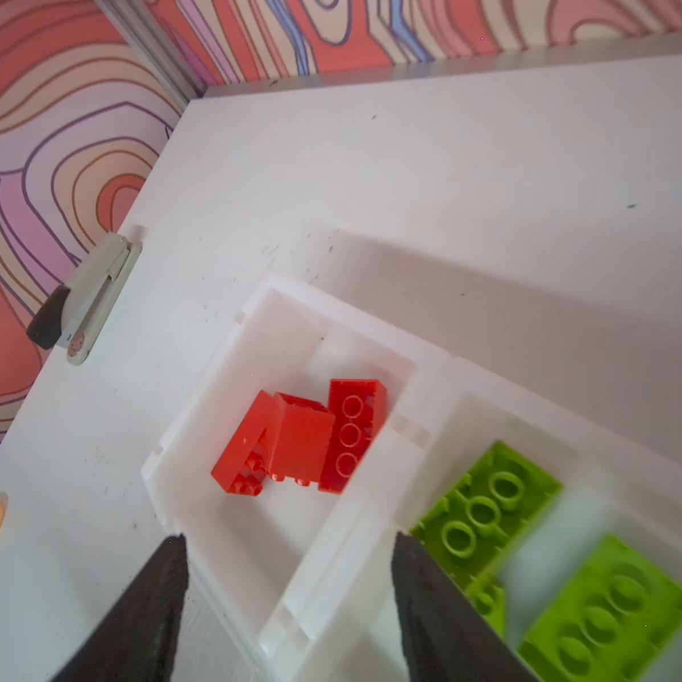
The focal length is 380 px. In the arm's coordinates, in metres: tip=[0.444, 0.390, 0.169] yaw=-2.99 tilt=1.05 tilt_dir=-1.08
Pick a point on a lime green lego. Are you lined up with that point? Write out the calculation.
Lime green lego: at (477, 522)
Spot straight below the gripper: (372, 555)
Gap right in the image ≈ 0.036 m
Gap up in the image ≈ 0.012 m
Image right, in the arm's axes = (cos(yaw), sin(yaw)) = (cos(-2.99), sin(-2.99)) = (-0.989, -0.151)
Image up, in the arm's axes = (-sin(yaw), cos(yaw)) = (0.151, -0.989)
Move = gap right × image right + gap up × image up = 0.036 × (-0.989, -0.151) + 0.012 × (0.151, -0.989) = (-0.034, -0.017) m
Target = tip + move = (0.444, 0.390) + (-0.034, -0.017) = (0.410, 0.373) m
Distance to move = √((-0.034)² + (-0.017)²) = 0.038 m
Lined up (within 0.02 m)? 0.038 ≥ 0.02, so no
